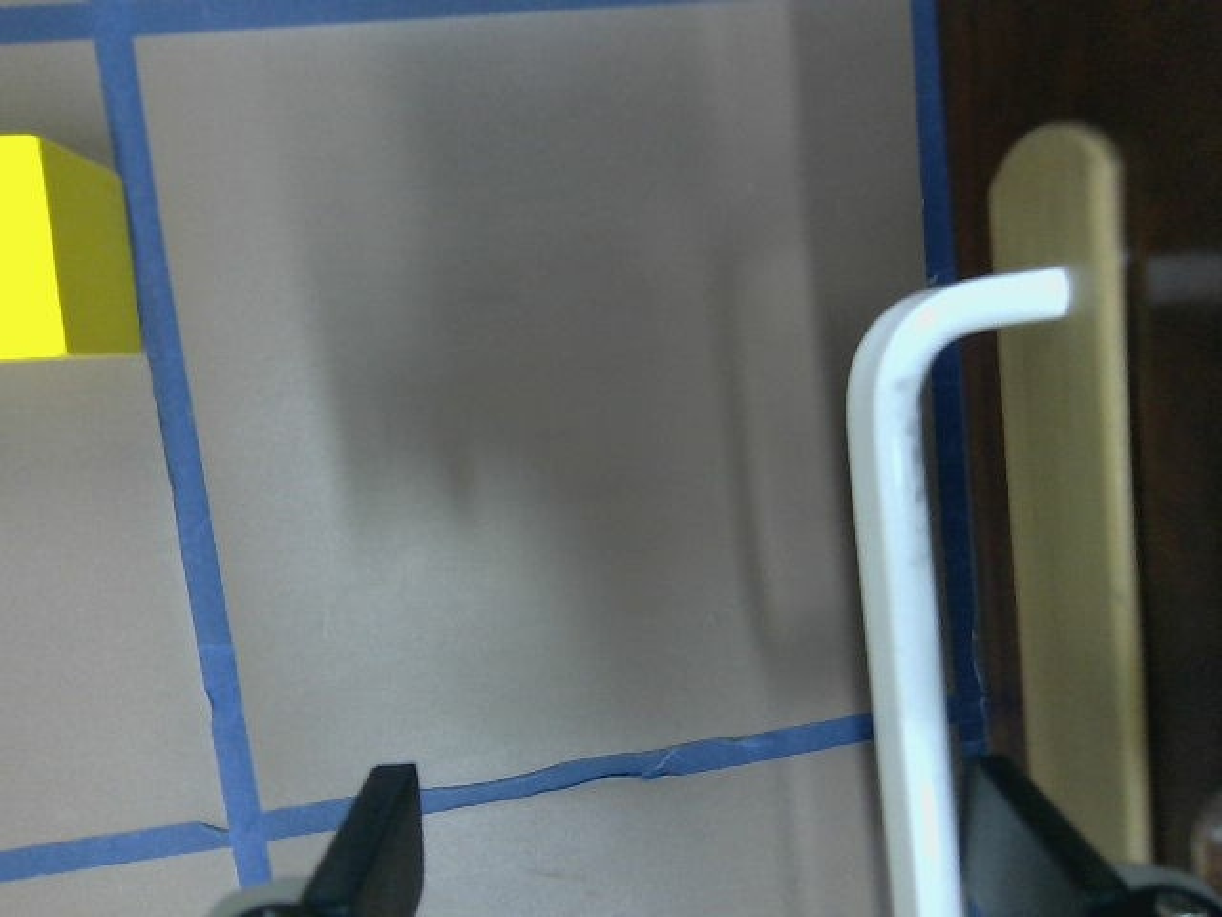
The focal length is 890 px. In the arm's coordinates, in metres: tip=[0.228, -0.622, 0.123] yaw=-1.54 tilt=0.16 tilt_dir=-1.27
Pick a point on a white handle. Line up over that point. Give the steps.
White handle: at (892, 362)
Where the gripper would land: (597, 614)
Gap right in the picture ≈ 0.025 m
Gap up in the picture ≈ 0.073 m
Picture right, in the arm's axes = (cos(yaw), sin(yaw)) = (cos(-1.54), sin(-1.54)) = (0.031, -1.000)
Picture up, in the arm's axes = (-sin(yaw), cos(yaw)) = (1.000, 0.031)
Move = gap right × picture right + gap up × picture up = 0.025 × (0.031, -1.000) + 0.073 × (1.000, 0.031) = (0.074, -0.023) m
Goal = tip + move = (0.228, -0.622) + (0.074, -0.023) = (0.302, -0.645) m
Length of the move = √(0.074² + (-0.023)²) = 0.077 m
Lined up to begin with (within 0.02 m)? 0.077 ≥ 0.02, so no
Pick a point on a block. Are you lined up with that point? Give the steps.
Block: at (65, 249)
Where the gripper would land: (597, 614)
Gap right in the picture ≈ -0.133 m
Gap up in the picture ≈ 0.108 m
Picture right, in the arm's axes = (cos(yaw), sin(yaw)) = (cos(-1.54), sin(-1.54)) = (0.031, -1.000)
Picture up, in the arm's axes = (-sin(yaw), cos(yaw)) = (1.000, 0.031)
Move = gap right × picture right + gap up × picture up = -0.133 × (0.031, -1.000) + 0.108 × (1.000, 0.031) = (0.104, 0.136) m
Goal = tip + move = (0.228, -0.622) + (0.104, 0.136) = (0.332, -0.486) m
Length of the move = √(0.104² + 0.136²) = 0.171 m
Lined up (within 0.02 m)? 0.171 ≥ 0.02, so no
